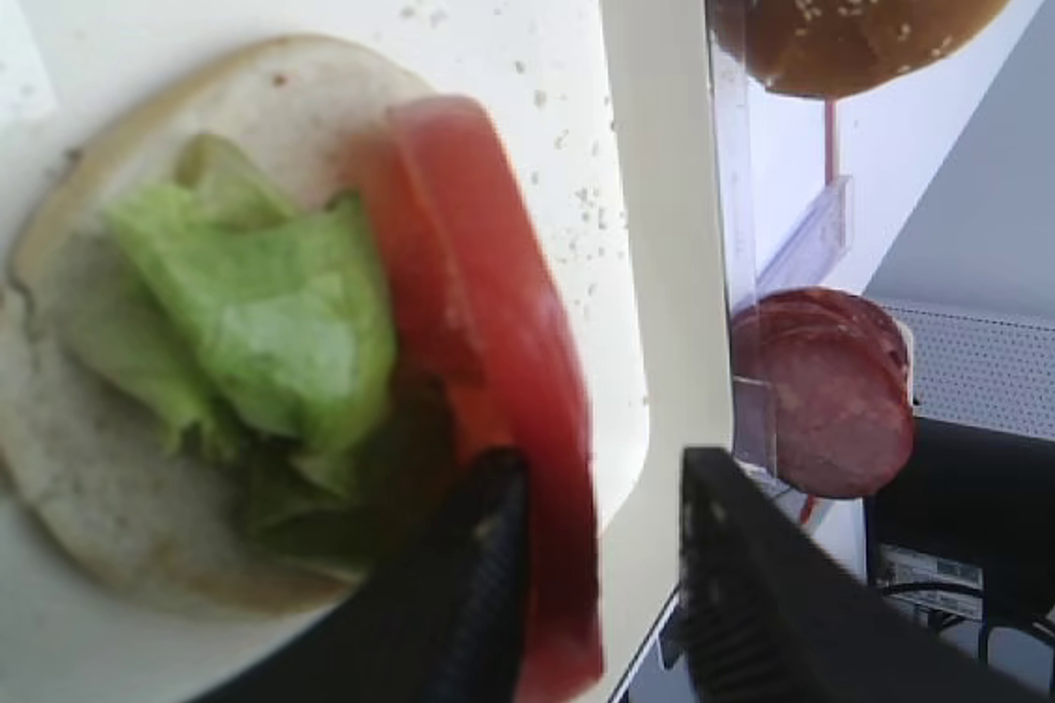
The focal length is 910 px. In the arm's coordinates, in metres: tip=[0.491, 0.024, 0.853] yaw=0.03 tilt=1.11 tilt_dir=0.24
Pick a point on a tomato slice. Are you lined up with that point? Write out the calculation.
Tomato slice: pixel (479, 315)
Spot straight below the gripper: (260, 440)
Offset right in the image ≈ -0.017 m, ignoring height (the point only appears right of the landing spot because of the viewpoint)
Offset up in the image ≈ 0.029 m
Image right, in the arm's axes = (cos(yaw), sin(yaw)) = (cos(0.03), sin(0.03)) = (1.000, 0.030)
Image up, in the arm's axes = (-sin(yaw), cos(yaw)) = (-0.030, 1.000)
Move = offset right · image right + offset up · image up = -0.017 · (1.000, 0.030) + 0.029 · (-0.030, 1.000) = (-0.018, 0.028) m
Target = tip + move = (0.491, 0.024) + (-0.018, 0.028) = (0.473, 0.052) m
Length of the move = √((-0.018)² + 0.028²) = 0.033 m
Lined up (within 0.02 m)? 0.033 ≥ 0.02, so no
